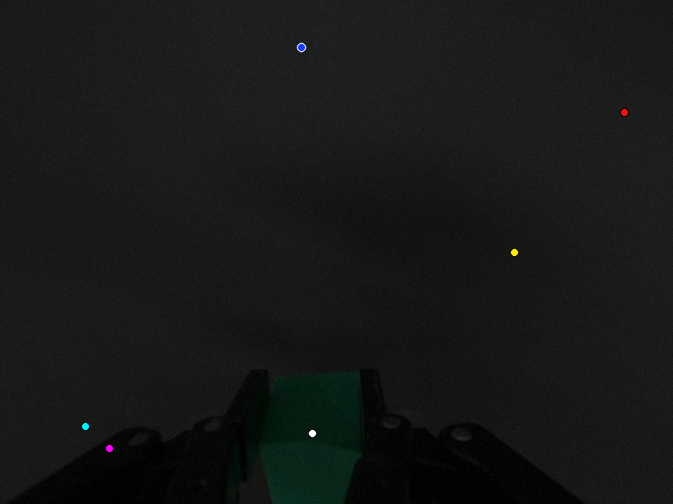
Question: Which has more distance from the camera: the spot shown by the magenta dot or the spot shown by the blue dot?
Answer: spot shown by the blue dot

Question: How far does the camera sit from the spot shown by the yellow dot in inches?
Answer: 7.8

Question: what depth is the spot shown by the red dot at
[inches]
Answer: 6.8

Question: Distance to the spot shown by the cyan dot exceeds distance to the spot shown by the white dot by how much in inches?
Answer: 5.1

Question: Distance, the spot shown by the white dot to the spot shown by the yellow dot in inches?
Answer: 5.1

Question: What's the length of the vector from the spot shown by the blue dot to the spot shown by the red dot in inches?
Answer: 5.5

